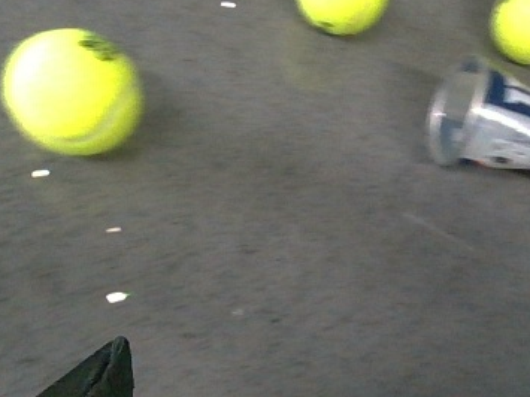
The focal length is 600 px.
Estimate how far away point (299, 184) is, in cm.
37.3
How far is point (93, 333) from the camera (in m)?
0.29
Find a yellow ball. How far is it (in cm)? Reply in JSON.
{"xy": [72, 97], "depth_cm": 28.8}
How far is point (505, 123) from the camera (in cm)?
36.8
